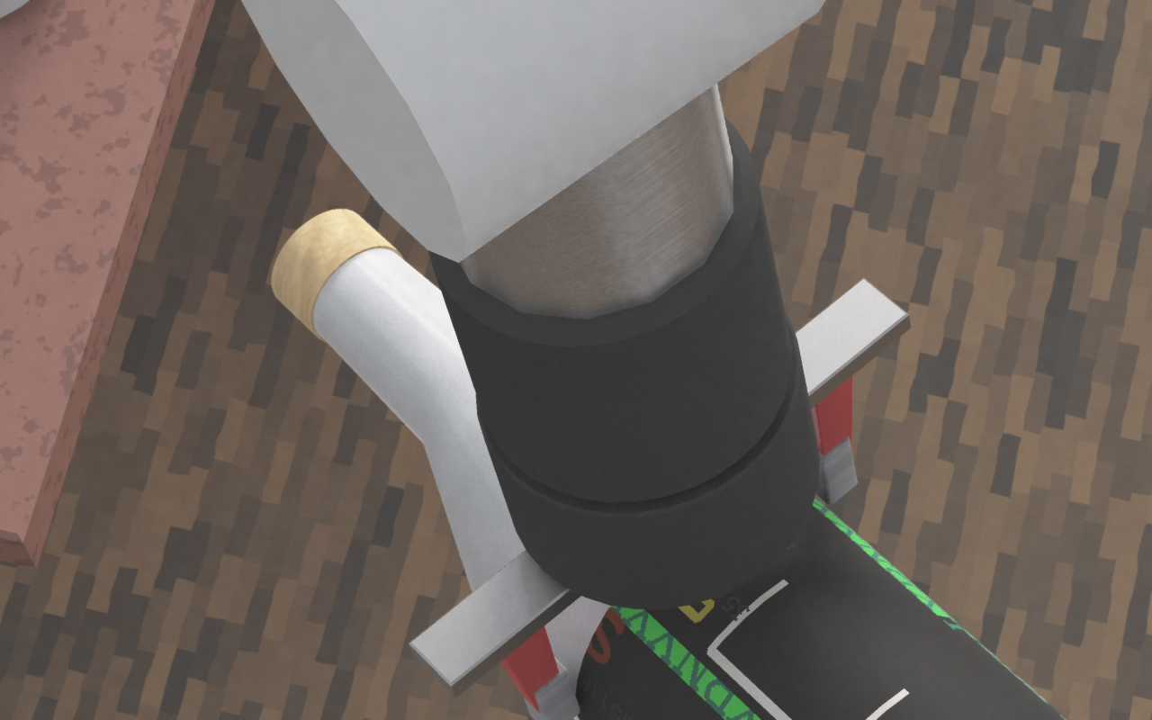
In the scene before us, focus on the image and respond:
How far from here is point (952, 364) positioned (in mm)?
1791

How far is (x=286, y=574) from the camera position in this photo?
1.750m

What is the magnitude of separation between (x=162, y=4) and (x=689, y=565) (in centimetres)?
46.5

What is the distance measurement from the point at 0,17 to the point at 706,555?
1.577 ft

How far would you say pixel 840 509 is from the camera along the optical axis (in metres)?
1.761

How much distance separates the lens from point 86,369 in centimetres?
106.6

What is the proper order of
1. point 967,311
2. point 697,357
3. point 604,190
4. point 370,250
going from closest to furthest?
point 604,190 → point 697,357 → point 370,250 → point 967,311

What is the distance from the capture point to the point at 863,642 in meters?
0.721

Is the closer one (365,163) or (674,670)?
(365,163)

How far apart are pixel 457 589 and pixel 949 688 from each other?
3.423 ft

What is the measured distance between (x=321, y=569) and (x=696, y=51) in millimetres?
1198

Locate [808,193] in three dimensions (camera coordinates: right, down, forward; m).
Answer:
(0.128, -0.091, 1.828)

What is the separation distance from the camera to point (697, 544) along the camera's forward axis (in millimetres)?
688

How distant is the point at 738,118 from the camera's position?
1845 millimetres

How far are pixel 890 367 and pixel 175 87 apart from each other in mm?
758

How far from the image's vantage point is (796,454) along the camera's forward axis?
0.695 metres

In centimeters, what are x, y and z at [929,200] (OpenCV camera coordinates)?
(19.4, -8.8, 182.6)

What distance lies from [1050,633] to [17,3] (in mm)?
816

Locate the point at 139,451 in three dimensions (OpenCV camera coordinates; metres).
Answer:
(-0.233, 0.049, 1.776)

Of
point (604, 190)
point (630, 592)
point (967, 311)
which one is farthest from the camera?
point (967, 311)

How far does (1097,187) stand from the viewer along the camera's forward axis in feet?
5.998

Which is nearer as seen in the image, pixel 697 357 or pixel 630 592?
pixel 697 357
